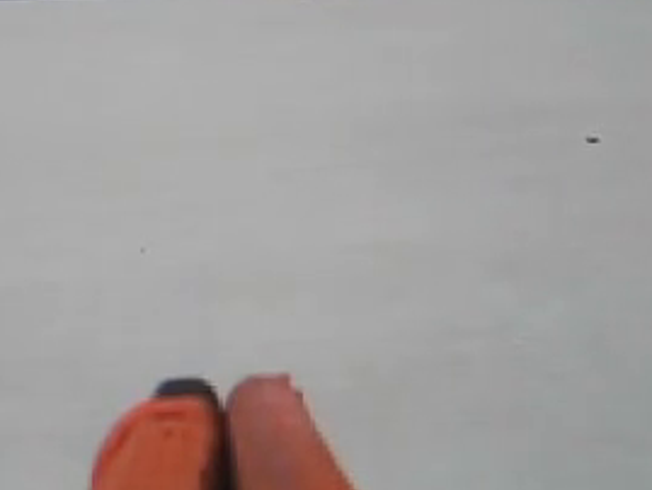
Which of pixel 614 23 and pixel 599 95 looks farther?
pixel 614 23

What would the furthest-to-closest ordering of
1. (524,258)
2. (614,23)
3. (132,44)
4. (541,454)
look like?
1. (614,23)
2. (132,44)
3. (524,258)
4. (541,454)

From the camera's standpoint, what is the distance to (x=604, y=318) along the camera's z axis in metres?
0.458

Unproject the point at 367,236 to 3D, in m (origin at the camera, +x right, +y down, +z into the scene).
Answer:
(0.017, -0.004, 0.491)

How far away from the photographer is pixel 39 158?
0.525 meters

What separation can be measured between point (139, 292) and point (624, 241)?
199 mm

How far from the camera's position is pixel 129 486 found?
9.3 cm

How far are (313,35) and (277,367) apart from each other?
28.3 cm

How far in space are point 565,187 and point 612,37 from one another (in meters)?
0.172

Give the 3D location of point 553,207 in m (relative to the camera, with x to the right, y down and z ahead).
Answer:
(0.096, -0.017, 0.519)

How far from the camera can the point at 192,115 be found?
56.7 cm

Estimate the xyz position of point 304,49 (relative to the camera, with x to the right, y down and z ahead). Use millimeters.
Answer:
(-11, -105, 636)

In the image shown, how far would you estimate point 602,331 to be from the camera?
0.451 metres

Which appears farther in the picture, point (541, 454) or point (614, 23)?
point (614, 23)

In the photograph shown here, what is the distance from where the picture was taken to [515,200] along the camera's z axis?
52.3 centimetres

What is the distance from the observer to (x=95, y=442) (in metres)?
0.383

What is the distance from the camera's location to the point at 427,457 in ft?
1.281

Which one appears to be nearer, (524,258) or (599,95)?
(524,258)

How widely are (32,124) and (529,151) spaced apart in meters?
0.231

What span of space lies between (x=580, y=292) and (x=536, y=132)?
0.126 meters

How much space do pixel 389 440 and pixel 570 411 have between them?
0.209 feet

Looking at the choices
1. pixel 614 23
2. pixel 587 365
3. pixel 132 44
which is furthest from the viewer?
pixel 614 23

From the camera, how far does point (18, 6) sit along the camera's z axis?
664 mm
